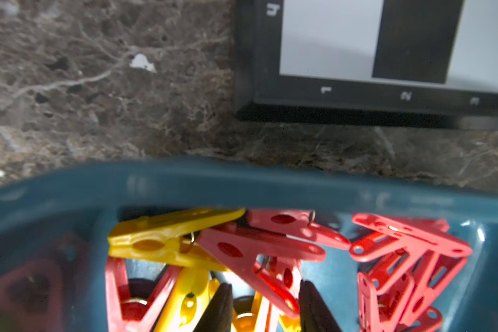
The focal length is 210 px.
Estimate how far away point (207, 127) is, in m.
0.10
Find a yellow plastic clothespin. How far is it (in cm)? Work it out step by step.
Pixel: (151, 239)
Endpoints: (175, 264), (176, 212)
Apparent size = √((176 - 175)² + (264 - 212)²) = 52 px
Actual size ≈ 2.1 cm
Depth = focal length · actual size / apparent size = 210 · 2.1 / 52 = 8.5 cm
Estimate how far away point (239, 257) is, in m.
0.09
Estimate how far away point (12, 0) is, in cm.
7.4
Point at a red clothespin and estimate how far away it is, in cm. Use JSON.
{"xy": [132, 313], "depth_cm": 9.8}
